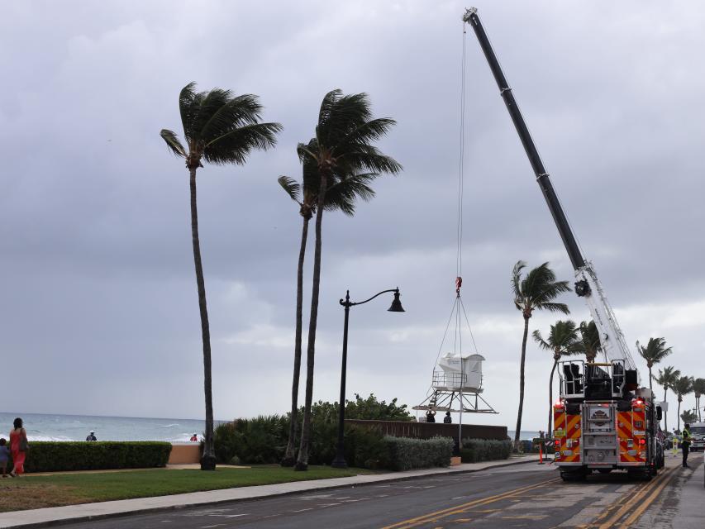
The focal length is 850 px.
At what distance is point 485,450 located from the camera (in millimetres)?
45673

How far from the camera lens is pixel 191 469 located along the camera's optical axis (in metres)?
27.6

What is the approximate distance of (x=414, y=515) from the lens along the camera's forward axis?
54.0 feet

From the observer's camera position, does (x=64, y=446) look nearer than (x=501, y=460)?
Yes

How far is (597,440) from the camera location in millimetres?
25462

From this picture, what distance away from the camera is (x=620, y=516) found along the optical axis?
51.8 ft

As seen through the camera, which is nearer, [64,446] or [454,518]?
[454,518]

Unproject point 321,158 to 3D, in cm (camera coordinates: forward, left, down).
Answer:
(3025, 111, -377)

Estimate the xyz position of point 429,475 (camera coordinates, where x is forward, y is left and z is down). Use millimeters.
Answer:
(32072, -2899, 7962)

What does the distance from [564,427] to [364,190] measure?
12.2m

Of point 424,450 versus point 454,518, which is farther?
point 424,450

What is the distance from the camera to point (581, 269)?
3298 cm

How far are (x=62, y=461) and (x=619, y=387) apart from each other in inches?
678

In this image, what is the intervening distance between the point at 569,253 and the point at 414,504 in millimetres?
17369

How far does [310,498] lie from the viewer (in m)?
21.1

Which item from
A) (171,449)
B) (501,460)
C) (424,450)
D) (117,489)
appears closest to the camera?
(117,489)

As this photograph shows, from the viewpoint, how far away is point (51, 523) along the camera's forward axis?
1478cm

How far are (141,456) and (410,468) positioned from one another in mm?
11369

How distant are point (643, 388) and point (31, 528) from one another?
20.5 metres

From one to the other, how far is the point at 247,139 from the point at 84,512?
1549cm

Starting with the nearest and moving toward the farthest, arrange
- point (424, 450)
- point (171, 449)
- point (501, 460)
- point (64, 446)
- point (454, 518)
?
point (454, 518)
point (64, 446)
point (171, 449)
point (424, 450)
point (501, 460)

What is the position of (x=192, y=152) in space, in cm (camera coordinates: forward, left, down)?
(2805, 523, -367)

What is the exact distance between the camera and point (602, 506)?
17.8m
